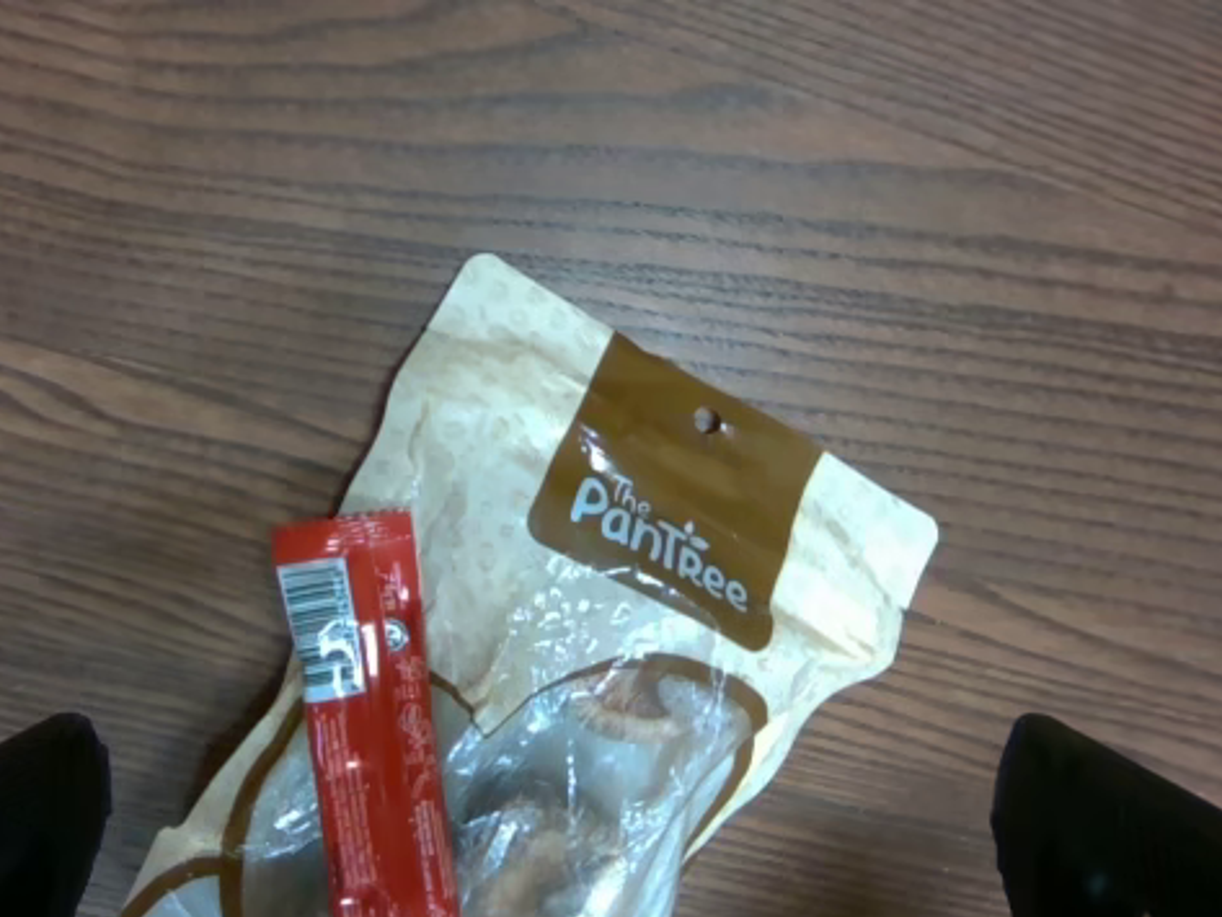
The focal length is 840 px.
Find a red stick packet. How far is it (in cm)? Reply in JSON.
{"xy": [347, 564], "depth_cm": 19.9}
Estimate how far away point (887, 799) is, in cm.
24.6
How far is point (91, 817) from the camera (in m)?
0.09
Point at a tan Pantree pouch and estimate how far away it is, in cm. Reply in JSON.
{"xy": [670, 559], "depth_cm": 20.7}
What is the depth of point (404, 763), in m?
0.20
